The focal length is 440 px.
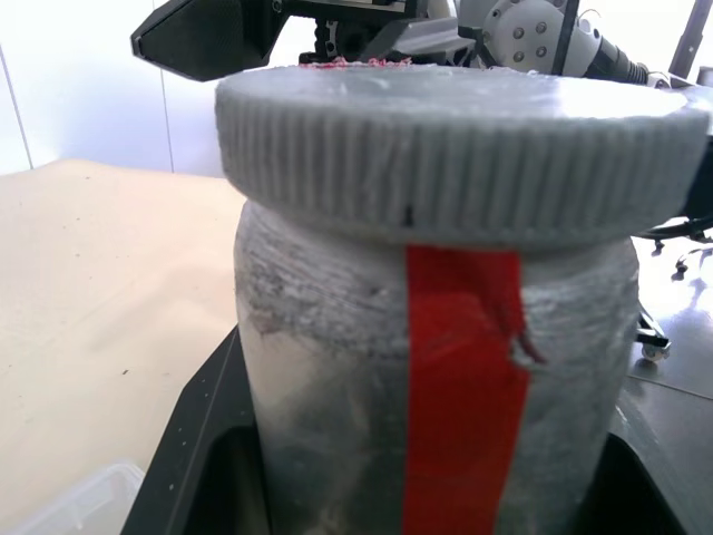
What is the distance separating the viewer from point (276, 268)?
62 mm

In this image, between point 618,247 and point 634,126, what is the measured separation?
0.062 feet

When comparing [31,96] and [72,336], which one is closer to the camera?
[72,336]

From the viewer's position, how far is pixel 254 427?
0.061m

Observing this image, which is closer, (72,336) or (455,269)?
(455,269)

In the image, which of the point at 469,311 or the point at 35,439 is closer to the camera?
the point at 469,311

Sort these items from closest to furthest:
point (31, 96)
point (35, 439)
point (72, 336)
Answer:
point (35, 439) → point (72, 336) → point (31, 96)

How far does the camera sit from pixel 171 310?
0.339 m

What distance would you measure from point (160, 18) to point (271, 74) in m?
0.098

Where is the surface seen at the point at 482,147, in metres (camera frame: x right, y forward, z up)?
(0.014, 0.048, 0.013)

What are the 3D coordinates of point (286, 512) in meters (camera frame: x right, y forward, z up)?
(-0.010, 0.063, -0.035)

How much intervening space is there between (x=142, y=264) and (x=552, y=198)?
41.6 centimetres

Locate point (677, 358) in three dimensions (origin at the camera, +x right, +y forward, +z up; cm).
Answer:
(24.1, 32.5, -6.7)

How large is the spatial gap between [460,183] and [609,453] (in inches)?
1.86

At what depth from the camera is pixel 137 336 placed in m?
0.308

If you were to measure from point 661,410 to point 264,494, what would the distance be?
284mm

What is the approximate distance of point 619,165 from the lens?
0.050 m

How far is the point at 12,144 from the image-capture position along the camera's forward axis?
2.071ft

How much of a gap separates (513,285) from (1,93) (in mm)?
793

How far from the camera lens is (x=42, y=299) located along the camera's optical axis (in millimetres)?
341

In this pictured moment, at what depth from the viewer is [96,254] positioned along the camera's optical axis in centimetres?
41.7

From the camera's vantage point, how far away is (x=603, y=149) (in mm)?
48

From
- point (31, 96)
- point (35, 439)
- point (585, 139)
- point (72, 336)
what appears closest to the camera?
point (585, 139)
